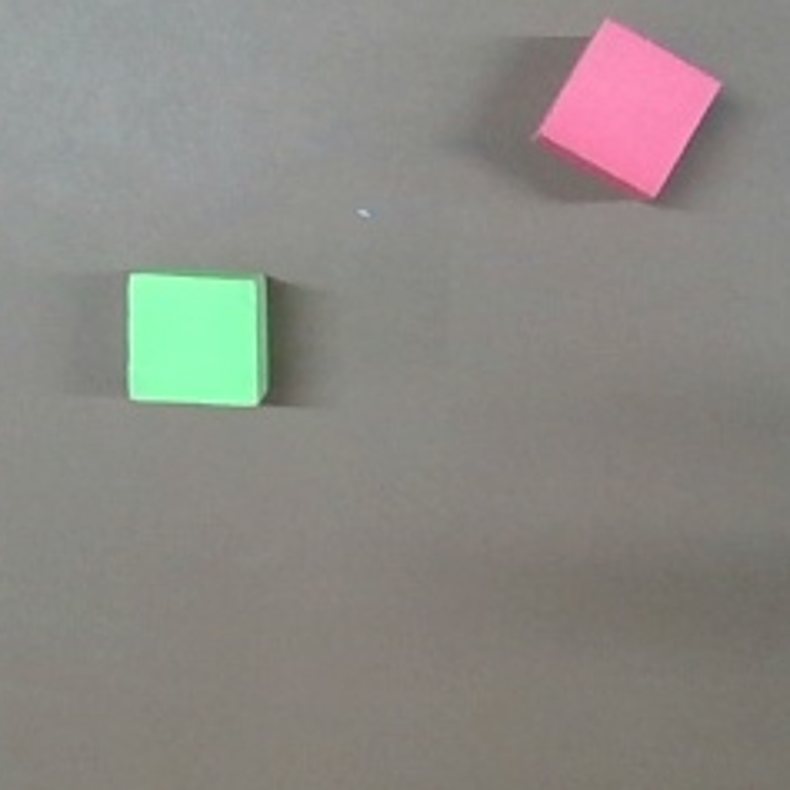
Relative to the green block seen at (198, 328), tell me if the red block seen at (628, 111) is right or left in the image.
right
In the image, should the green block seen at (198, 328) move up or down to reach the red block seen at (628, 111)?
up
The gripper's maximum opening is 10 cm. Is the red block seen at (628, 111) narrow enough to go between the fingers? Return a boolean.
true
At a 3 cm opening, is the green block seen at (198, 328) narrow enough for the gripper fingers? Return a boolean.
false
